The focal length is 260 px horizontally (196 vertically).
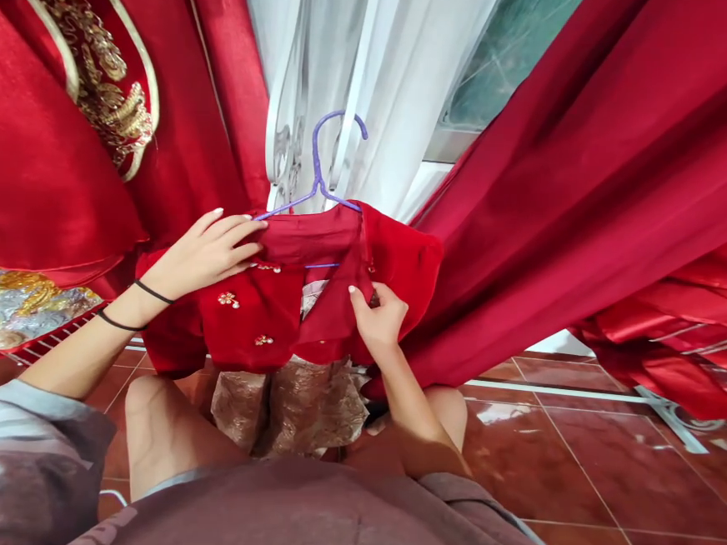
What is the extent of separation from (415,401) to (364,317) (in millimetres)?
141

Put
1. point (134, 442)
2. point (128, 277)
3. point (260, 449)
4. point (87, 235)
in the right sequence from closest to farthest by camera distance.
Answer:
1. point (87, 235)
2. point (128, 277)
3. point (134, 442)
4. point (260, 449)

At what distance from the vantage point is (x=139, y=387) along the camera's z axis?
1.443ft

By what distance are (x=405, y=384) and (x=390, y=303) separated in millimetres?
127

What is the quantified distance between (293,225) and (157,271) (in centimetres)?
16.2

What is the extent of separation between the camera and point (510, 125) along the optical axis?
43.7cm

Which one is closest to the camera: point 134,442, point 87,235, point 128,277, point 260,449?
point 87,235

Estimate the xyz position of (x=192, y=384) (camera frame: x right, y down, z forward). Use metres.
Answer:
(-0.658, 0.582, 0.872)

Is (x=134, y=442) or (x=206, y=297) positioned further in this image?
(x=134, y=442)

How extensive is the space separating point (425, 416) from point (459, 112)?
73.2cm

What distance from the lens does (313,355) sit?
0.511 m

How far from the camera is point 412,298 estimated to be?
471mm

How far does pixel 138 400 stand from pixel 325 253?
21.01 inches

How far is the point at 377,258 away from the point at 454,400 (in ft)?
1.582

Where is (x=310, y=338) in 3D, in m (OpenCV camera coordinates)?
(-0.087, 0.142, 0.413)

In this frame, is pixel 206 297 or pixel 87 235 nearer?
pixel 87 235

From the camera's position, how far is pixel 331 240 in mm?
340

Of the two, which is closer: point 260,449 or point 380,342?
point 380,342

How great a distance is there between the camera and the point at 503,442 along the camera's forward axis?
113.4 cm

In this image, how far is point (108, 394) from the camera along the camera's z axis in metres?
0.773

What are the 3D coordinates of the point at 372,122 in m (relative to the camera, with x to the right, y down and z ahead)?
(0.009, -0.311, 0.439)

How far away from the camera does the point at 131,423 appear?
0.379 meters

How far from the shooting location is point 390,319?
0.324m
